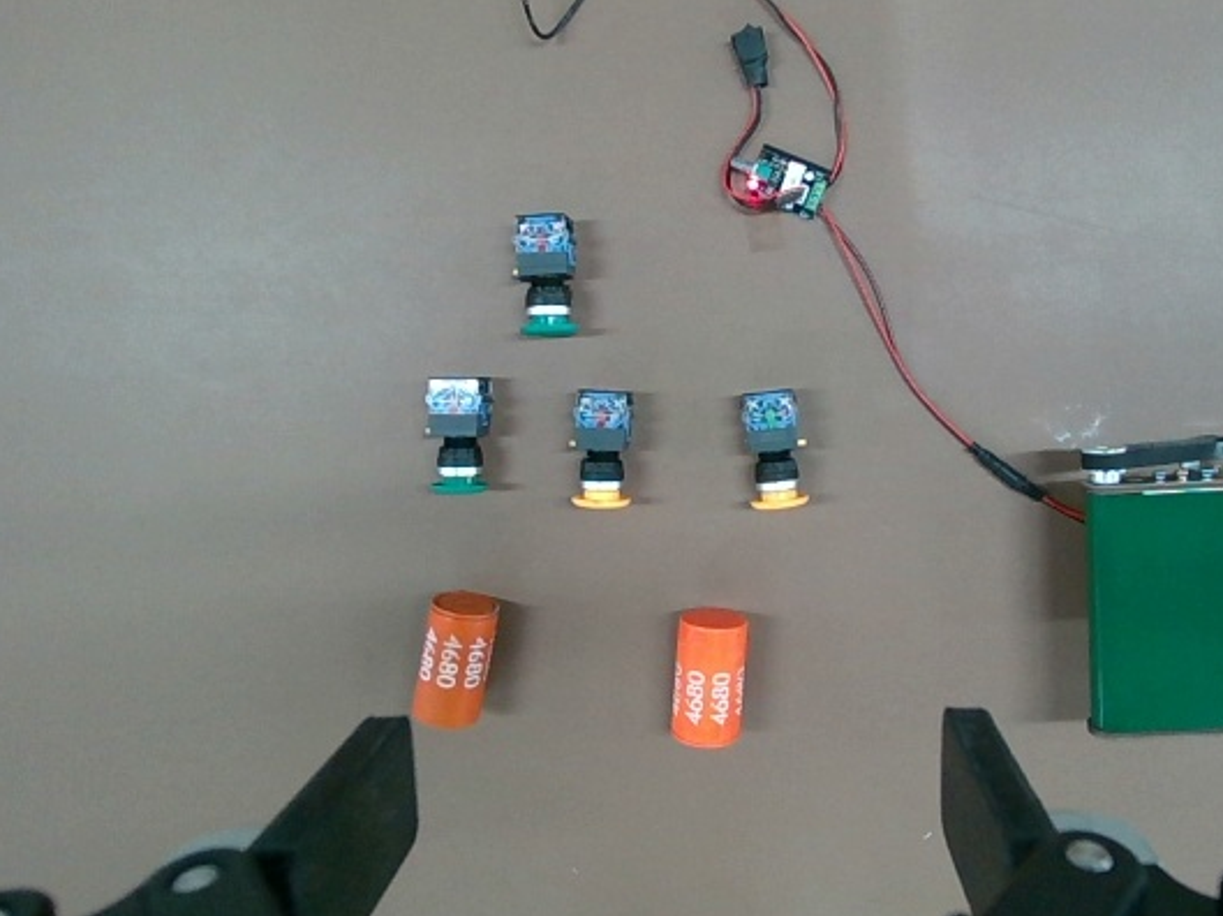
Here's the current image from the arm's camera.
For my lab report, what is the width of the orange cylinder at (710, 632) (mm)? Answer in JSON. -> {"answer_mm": 44}
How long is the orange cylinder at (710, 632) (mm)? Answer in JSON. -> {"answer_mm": 87}
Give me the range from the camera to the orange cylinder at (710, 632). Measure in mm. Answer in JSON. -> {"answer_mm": 581}
